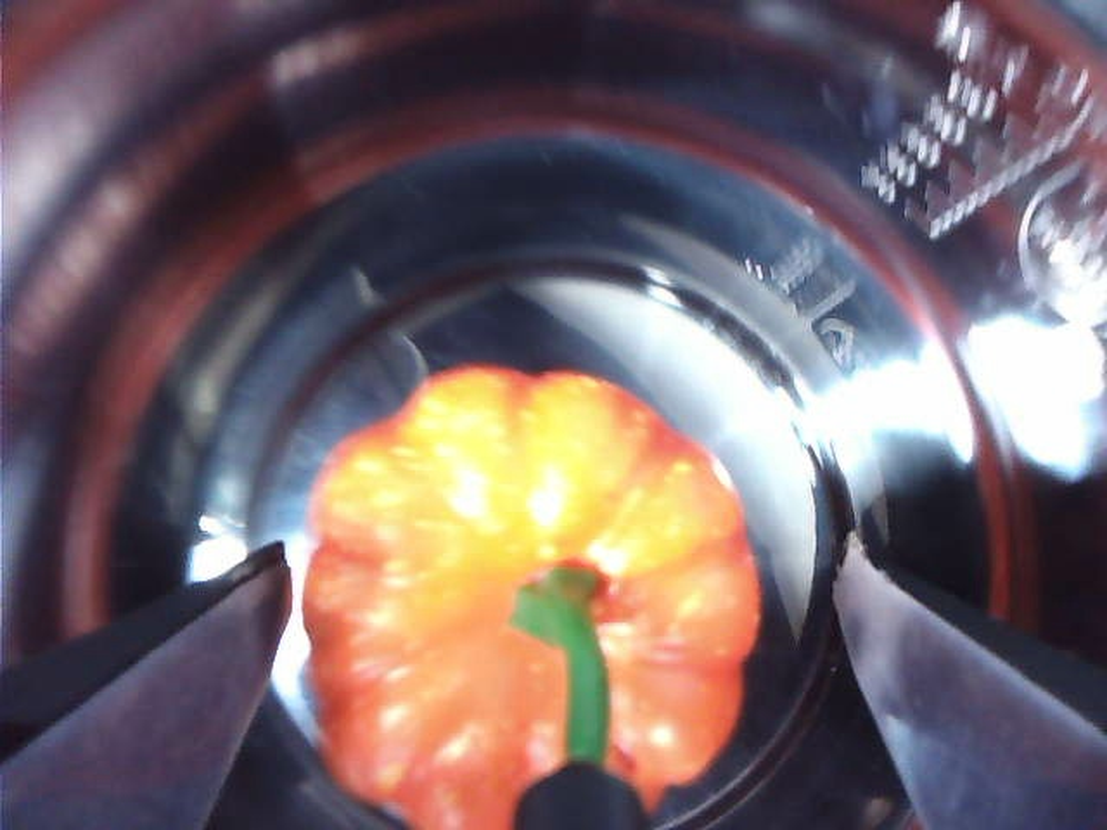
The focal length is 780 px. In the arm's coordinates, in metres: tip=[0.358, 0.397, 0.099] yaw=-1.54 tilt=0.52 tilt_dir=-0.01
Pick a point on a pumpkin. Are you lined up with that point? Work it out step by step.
Pumpkin: at (533, 597)
Going straight down, the gripper lands at: (566, 563)
Gap right in the image ~ -0.005 m
Gap up in the image ~ -0.003 m
Image right, in the arm's axes = (cos(yaw), sin(yaw)) = (cos(-1.54), sin(-1.54)) = (0.031, -1.000)
Image up, in the arm's axes = (-sin(yaw), cos(yaw)) = (1.000, 0.031)
Move = gap right * image right + gap up * image up = -0.005 * (0.031, -1.000) + (-0.003) * (1.000, 0.031) = (-0.003, 0.005) m
Target = tip + move = (0.358, 0.397) + (-0.003, 0.005) = (0.355, 0.402) m
Distance to move = sqrt((-0.003)**2 + 0.005**2) = 0.006 m
Lined up (within 0.02 m)? 0.006 < 0.02, so yes
